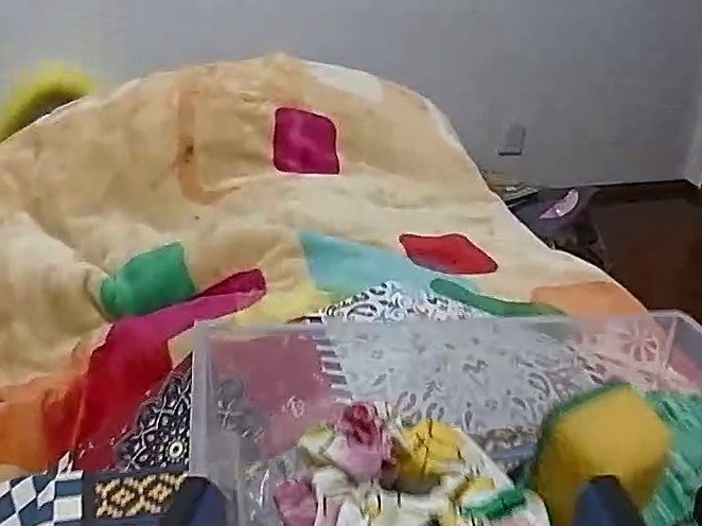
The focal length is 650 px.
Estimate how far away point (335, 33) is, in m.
1.53
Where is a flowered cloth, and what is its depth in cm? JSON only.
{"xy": [392, 510], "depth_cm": 17.5}
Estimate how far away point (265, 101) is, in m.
0.76
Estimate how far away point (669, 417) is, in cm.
25.5
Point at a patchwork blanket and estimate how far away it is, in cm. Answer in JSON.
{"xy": [263, 190], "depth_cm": 69.4}
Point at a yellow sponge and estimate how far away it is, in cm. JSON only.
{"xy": [604, 430], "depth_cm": 16.9}
